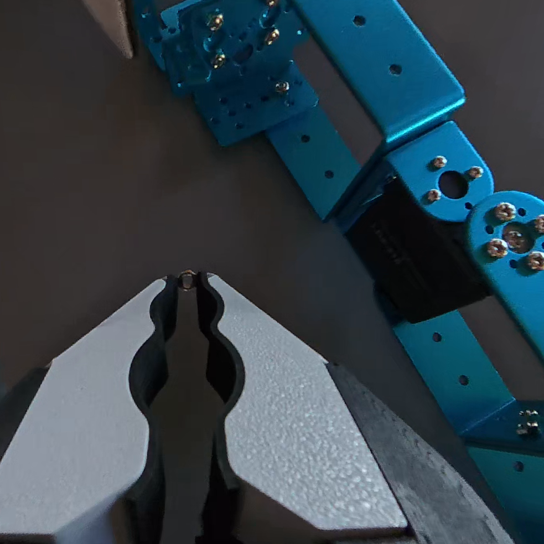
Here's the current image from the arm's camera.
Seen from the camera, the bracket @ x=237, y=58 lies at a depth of 17.2 cm.
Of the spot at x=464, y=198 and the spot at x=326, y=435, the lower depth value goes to the spot at x=326, y=435.
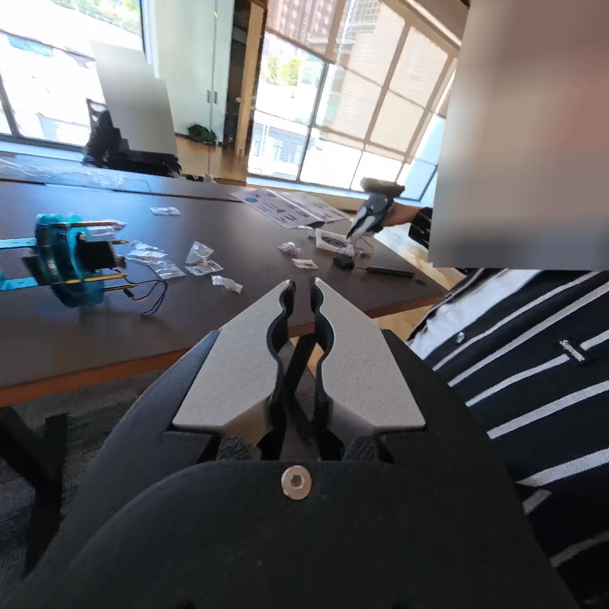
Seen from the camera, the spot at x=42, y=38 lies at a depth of 227.5 cm.
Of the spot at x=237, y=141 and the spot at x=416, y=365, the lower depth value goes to the spot at x=416, y=365.
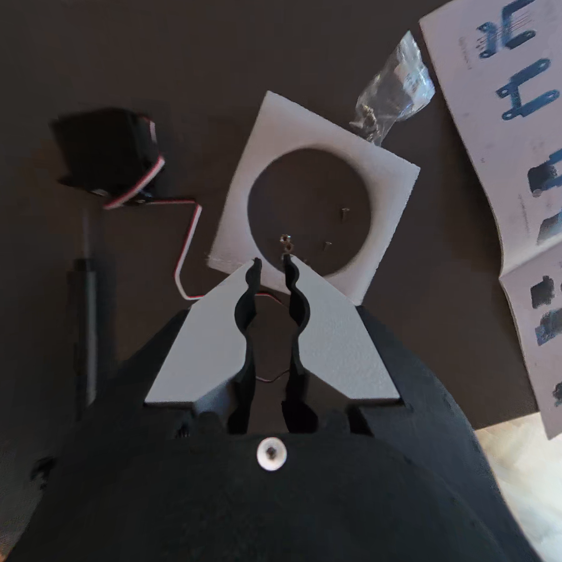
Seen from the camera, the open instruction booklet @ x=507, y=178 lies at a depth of 19.6 cm.
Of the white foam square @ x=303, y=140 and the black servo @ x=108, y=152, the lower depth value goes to the black servo.
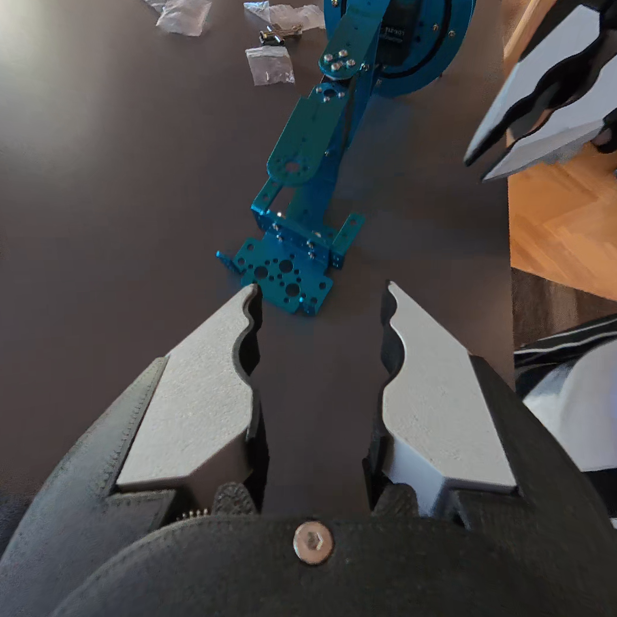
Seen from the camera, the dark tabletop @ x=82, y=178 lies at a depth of 21.8 cm.
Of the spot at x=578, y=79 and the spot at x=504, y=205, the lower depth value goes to the spot at x=578, y=79.
